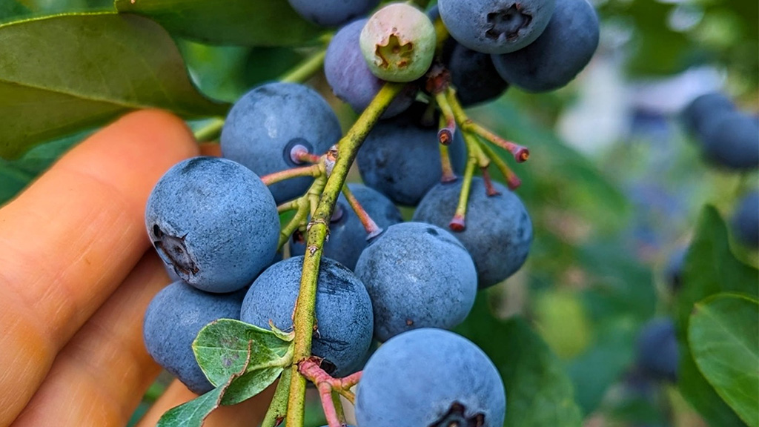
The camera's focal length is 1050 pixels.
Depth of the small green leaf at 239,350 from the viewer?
About 11.5 centimeters

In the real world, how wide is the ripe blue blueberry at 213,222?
About 1.6 centimeters

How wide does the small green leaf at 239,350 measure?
About 1.0 centimeters

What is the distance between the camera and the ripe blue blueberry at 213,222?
About 12.1 centimeters

